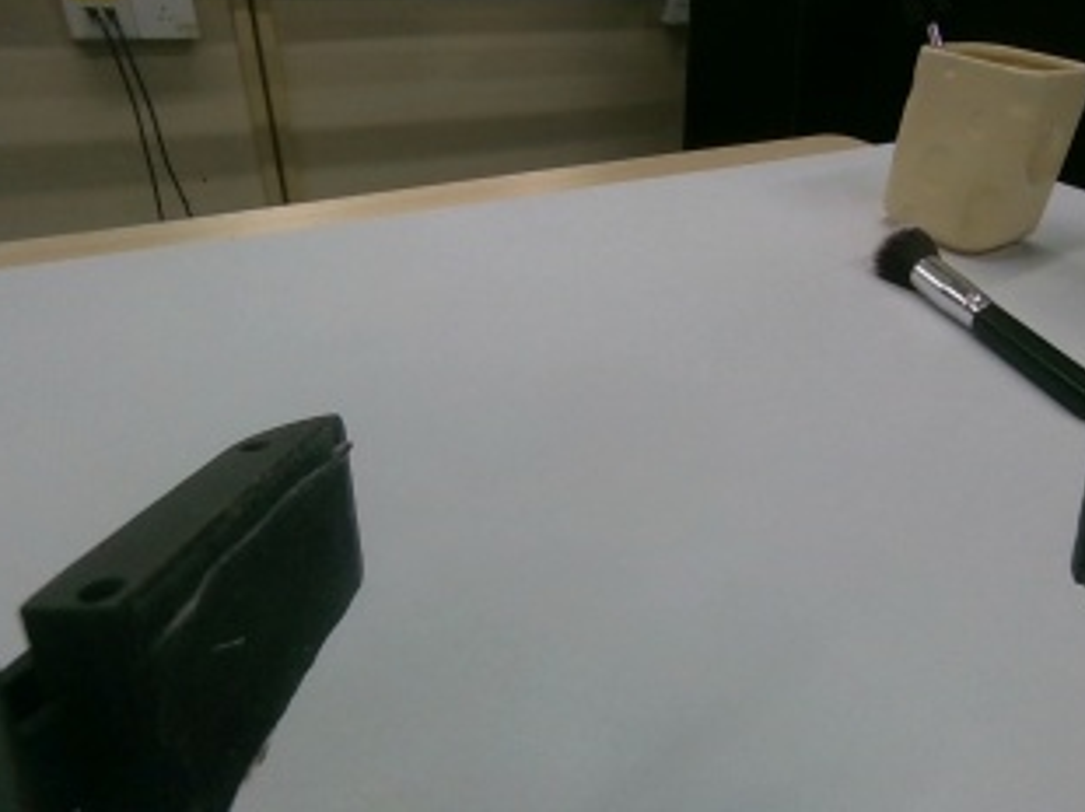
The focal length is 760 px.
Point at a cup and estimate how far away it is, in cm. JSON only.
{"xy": [999, 96], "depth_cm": 41.7}
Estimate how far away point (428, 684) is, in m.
0.19
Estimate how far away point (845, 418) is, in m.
0.31
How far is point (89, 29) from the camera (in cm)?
114.2
